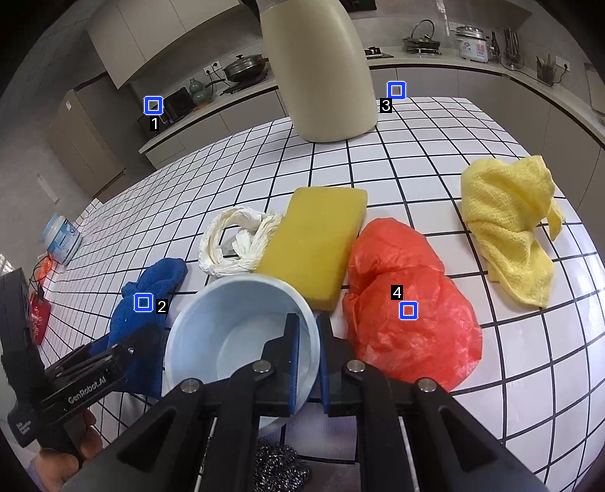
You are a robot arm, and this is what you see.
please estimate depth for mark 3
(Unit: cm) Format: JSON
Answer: {"value_cm": 108.1}
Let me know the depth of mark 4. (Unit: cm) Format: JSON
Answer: {"value_cm": 8.8}
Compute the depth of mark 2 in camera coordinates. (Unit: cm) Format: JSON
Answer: {"value_cm": 17.7}
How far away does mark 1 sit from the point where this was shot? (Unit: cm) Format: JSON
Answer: {"value_cm": 159.6}
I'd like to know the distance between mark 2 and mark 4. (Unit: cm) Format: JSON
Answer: {"value_cm": 21.4}
